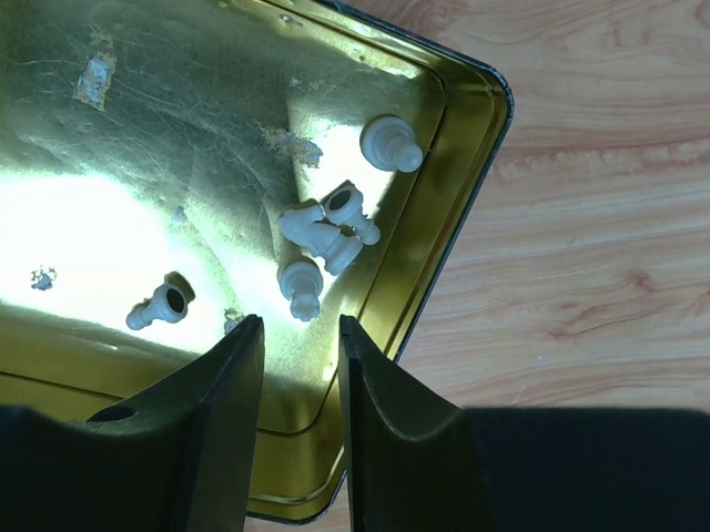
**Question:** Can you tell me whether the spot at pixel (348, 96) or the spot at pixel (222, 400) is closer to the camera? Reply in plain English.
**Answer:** Of the spot at pixel (348, 96) and the spot at pixel (222, 400), the one in front from the camera's view is the spot at pixel (222, 400).

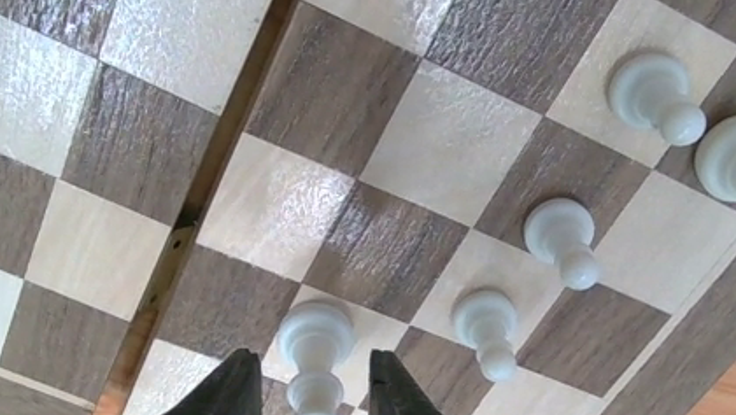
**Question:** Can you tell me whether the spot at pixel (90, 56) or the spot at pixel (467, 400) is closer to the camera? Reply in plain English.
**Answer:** Of the spot at pixel (90, 56) and the spot at pixel (467, 400), the one in front from the camera's view is the spot at pixel (90, 56).

